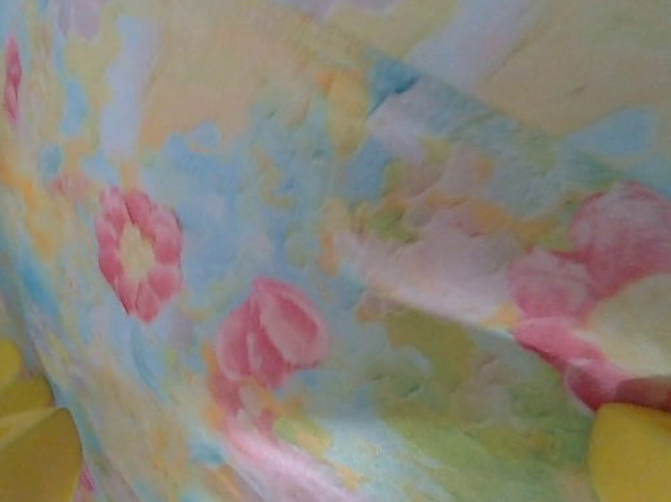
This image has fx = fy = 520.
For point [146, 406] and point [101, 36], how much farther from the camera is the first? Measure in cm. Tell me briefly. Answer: Compared with point [101, 36], point [146, 406] is farther from the lens by 4.2 cm.
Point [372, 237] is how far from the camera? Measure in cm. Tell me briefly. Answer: Relative to the camera, point [372, 237] sits at a depth of 11.9 cm.
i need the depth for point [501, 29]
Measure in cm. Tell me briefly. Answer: In camera coordinates, point [501, 29] has a depth of 9.0 cm.
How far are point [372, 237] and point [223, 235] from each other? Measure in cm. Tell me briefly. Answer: Point [372, 237] and point [223, 235] sit about 5.6 cm from each other.
